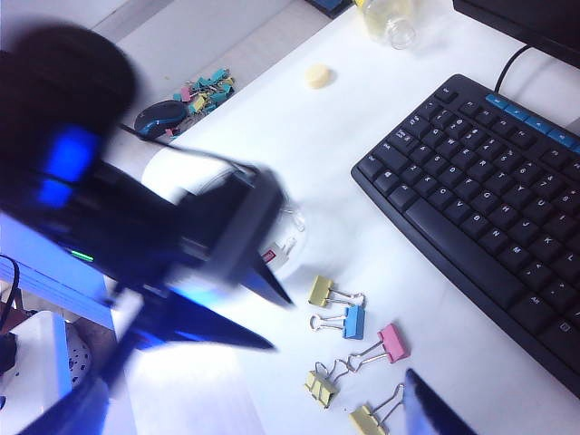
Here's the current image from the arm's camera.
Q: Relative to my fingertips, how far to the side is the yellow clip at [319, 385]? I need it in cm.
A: Right by 2.5 centimetres
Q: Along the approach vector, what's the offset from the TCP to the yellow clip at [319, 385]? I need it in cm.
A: Approximately 14.9 centimetres
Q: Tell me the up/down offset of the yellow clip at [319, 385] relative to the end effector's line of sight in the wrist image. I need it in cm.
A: Down by 20.7 centimetres
